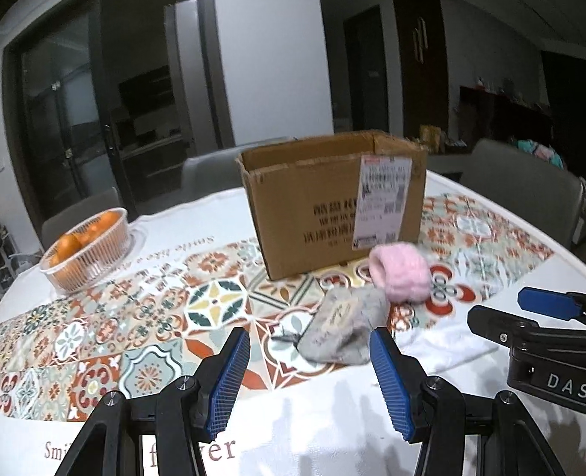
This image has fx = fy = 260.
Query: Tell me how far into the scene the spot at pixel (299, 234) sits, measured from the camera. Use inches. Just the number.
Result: 12.4
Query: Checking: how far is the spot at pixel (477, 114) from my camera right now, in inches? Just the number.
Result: 84.6
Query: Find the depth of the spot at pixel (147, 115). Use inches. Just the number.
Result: 112.6
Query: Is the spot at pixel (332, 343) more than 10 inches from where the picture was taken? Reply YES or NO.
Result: NO
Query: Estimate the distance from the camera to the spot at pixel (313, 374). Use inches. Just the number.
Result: 8.6
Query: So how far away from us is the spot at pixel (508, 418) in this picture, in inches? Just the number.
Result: 1.7
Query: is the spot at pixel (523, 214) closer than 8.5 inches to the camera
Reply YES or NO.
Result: NO
